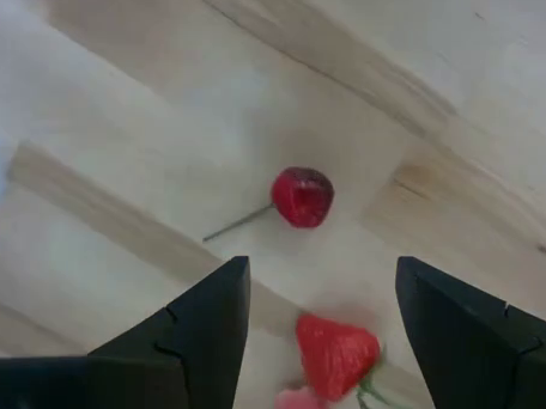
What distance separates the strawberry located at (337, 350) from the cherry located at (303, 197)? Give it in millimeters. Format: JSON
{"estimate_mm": 61}

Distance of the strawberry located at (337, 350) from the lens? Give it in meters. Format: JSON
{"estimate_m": 0.15}

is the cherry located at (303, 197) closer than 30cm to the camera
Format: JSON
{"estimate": true}

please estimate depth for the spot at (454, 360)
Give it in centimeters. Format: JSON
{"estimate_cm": 8}

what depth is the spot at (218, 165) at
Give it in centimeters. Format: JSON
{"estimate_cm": 15}

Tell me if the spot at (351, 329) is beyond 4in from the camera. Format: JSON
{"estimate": true}

